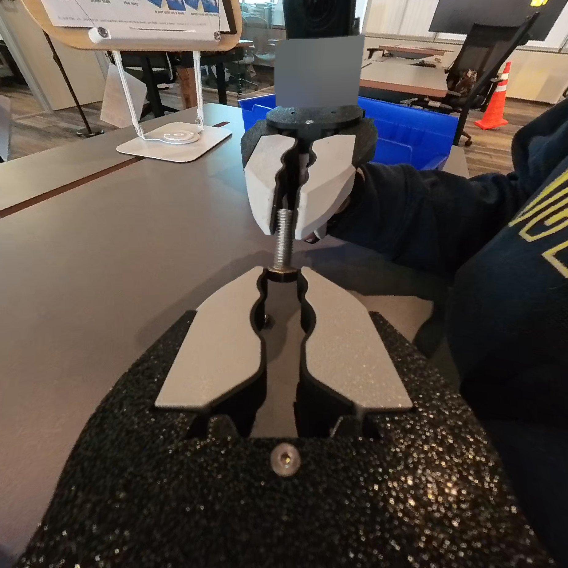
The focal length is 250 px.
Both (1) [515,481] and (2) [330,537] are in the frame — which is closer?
(2) [330,537]

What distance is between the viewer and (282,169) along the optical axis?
0.142 meters

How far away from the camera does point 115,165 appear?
44.5cm

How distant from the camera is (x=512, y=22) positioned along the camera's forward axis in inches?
138.14

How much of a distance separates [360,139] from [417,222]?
124 millimetres

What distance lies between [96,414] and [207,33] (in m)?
0.625

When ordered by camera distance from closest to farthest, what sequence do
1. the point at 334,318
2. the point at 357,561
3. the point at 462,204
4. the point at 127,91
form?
the point at 357,561 < the point at 334,318 < the point at 462,204 < the point at 127,91

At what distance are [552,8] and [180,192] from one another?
5.790 m

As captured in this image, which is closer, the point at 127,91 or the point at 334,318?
the point at 334,318

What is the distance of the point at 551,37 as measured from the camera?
12.998ft

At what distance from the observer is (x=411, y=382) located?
0.228 feet

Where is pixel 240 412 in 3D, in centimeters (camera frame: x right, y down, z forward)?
(-1.2, 3.7, 7.0)

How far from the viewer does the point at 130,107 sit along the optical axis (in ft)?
1.574

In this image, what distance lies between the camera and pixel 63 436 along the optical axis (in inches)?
6.21

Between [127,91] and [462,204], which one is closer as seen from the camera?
[462,204]

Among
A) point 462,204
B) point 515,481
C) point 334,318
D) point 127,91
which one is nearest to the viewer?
point 334,318

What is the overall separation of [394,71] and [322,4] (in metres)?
2.290

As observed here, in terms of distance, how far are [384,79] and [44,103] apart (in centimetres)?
378.6

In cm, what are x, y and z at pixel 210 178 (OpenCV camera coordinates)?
(-12.7, -18.3, 43.1)

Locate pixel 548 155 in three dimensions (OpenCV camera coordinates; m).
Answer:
(0.218, -0.106, 0.206)

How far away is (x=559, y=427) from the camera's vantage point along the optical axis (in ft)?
0.363

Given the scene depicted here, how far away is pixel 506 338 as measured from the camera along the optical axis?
14.6 centimetres

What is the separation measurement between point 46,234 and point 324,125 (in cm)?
34.3
